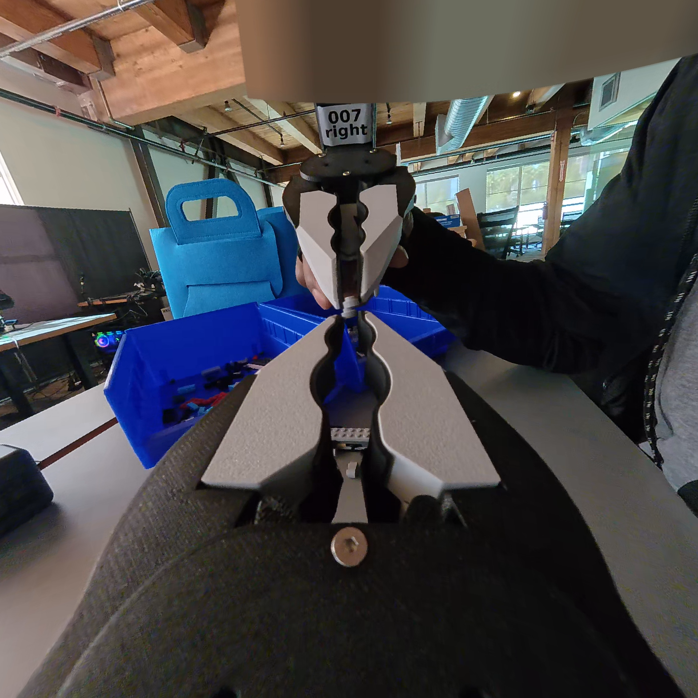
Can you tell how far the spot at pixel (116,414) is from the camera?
0.242 meters

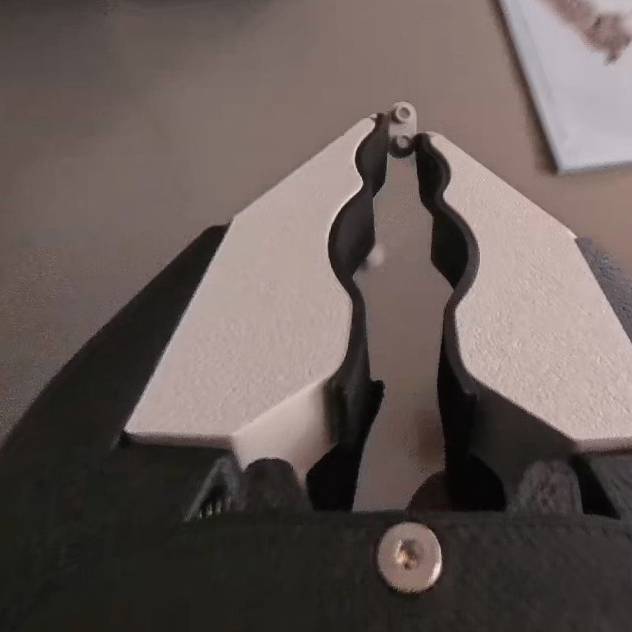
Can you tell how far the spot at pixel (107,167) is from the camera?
0.236 meters

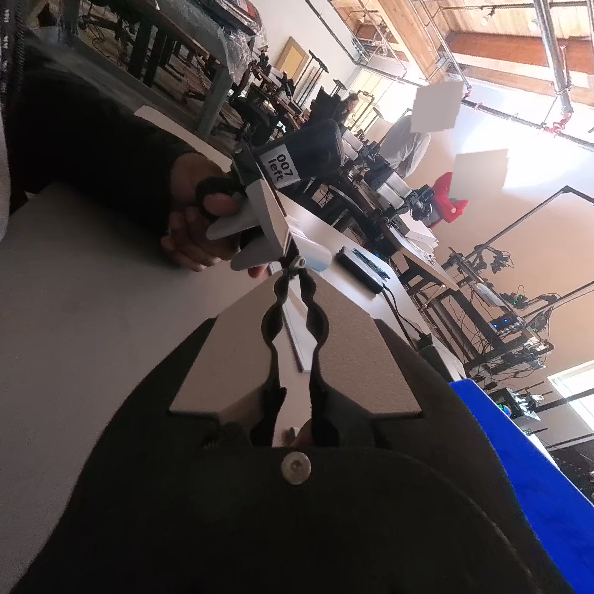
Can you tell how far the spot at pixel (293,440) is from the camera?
0.213 meters

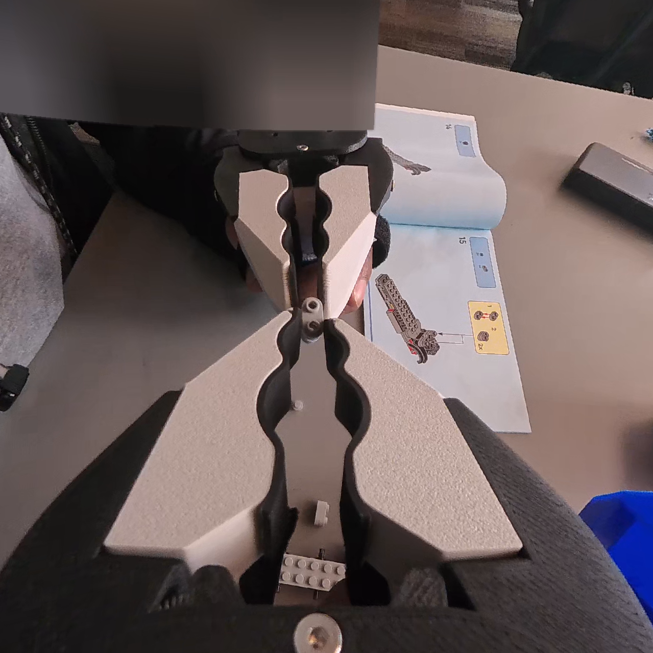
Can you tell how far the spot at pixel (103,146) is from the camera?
0.357 meters

